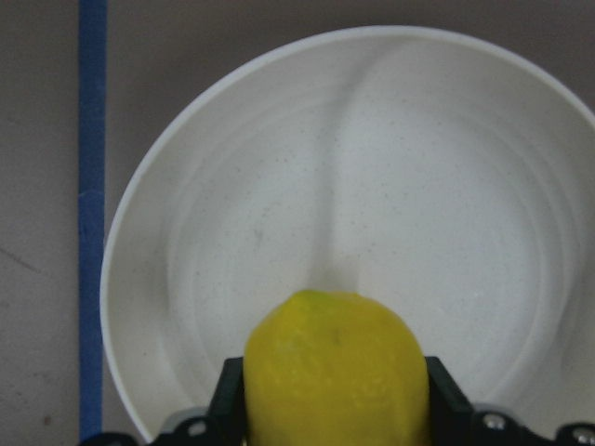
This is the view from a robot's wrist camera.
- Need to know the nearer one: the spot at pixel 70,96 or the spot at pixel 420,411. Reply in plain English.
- Going with the spot at pixel 420,411.
